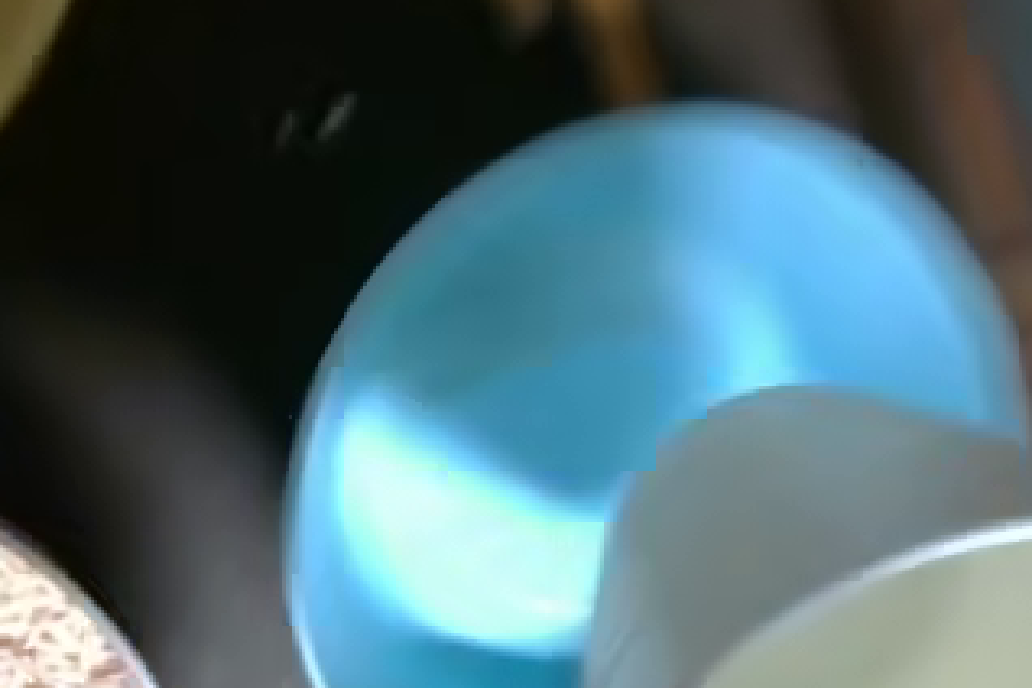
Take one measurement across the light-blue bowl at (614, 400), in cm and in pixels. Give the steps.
Actual size ≈ 11.9 cm
Opposite edges: (302, 649), (909, 182)
Apparent size = sqrt((909 - 302)^2 + (649 - 182)^2) = 766 px
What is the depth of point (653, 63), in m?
0.195
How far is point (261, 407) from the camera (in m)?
0.181
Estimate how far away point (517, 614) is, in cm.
20.2
